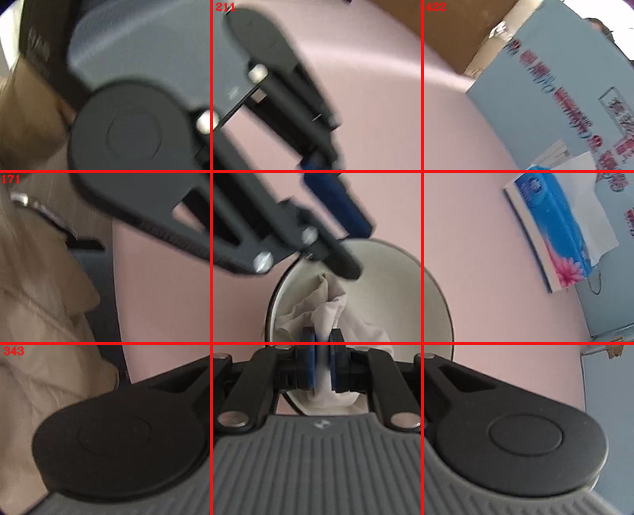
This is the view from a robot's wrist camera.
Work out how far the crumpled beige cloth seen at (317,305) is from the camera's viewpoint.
14.3 cm
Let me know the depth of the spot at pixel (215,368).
8.3 cm
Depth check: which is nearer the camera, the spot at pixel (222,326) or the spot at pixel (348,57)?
the spot at pixel (222,326)
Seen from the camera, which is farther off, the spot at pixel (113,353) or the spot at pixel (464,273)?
the spot at pixel (113,353)
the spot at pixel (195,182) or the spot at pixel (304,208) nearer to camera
the spot at pixel (195,182)
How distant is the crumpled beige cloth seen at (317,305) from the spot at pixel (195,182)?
8.3 cm
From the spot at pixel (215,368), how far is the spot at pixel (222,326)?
9.6 cm
